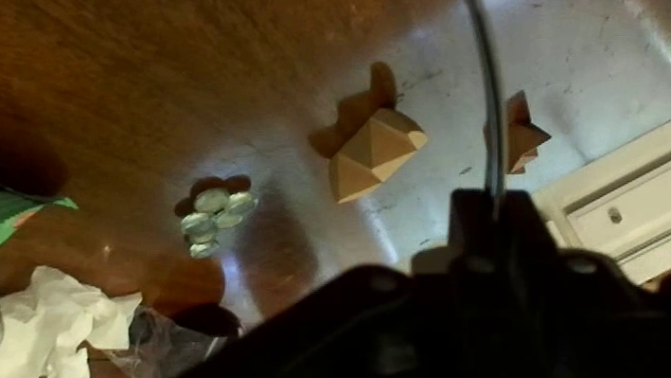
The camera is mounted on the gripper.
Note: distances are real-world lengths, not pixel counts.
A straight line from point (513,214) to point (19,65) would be 6.6 in long.
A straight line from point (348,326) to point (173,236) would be 12.6 in long.
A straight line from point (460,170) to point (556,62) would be 5.5 in long.
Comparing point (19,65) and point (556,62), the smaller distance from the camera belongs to point (19,65).
